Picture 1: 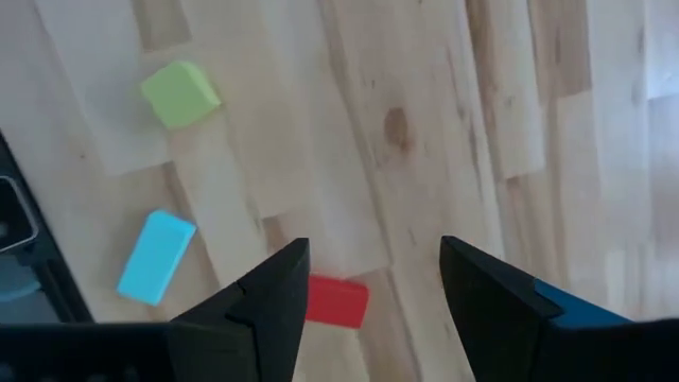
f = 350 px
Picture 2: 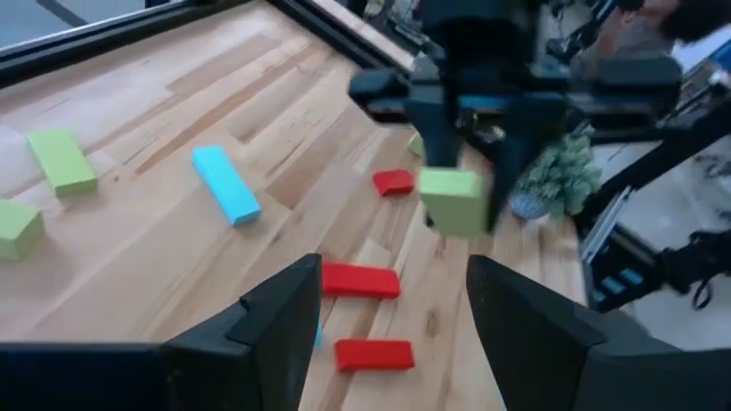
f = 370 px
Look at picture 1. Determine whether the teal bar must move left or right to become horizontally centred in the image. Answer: Right
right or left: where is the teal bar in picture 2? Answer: Left
